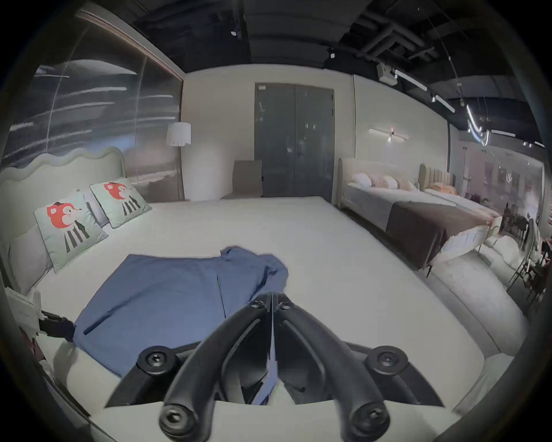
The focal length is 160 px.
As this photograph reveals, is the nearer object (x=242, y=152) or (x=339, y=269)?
(x=339, y=269)

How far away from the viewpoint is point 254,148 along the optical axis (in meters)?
2.604

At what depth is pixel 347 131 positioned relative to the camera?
258.2 cm

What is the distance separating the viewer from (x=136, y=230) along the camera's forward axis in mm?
700

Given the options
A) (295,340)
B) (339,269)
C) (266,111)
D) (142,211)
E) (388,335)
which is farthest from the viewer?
(266,111)

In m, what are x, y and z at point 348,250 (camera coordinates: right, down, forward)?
(0.268, 0.105, 0.557)

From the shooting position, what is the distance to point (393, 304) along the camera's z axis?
0.306 metres

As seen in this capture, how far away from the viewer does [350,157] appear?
9.046ft

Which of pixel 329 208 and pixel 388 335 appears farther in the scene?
pixel 329 208

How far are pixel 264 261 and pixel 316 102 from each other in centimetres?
306.4

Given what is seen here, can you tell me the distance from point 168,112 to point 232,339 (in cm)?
313.3

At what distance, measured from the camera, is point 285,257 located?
0.527 meters

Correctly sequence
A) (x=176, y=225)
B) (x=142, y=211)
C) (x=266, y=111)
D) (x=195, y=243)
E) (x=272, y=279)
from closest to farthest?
(x=272, y=279), (x=195, y=243), (x=176, y=225), (x=142, y=211), (x=266, y=111)

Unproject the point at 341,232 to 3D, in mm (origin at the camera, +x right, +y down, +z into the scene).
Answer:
(297, 49, 704)

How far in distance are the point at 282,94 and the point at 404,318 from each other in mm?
3190

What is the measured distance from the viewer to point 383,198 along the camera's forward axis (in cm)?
164.9

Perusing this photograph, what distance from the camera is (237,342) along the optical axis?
0.060 meters

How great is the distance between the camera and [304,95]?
2.317m

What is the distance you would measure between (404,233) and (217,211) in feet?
5.408

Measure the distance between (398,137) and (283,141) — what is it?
2.590 meters

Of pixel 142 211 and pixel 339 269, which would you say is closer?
pixel 339 269

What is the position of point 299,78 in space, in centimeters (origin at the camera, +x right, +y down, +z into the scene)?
(42.3, -259.3, 218.2)

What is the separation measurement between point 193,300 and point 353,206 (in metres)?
2.541
